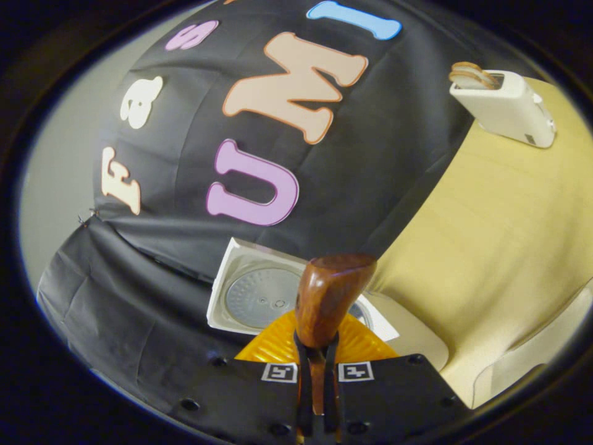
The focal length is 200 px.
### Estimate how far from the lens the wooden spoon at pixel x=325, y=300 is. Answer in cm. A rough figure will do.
8 cm

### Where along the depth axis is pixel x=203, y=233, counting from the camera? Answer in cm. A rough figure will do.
73 cm

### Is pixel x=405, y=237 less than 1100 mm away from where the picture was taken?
yes

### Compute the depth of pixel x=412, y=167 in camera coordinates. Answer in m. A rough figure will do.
0.54 m

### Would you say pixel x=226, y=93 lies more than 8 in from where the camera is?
yes

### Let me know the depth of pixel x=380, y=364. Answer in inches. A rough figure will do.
2 in

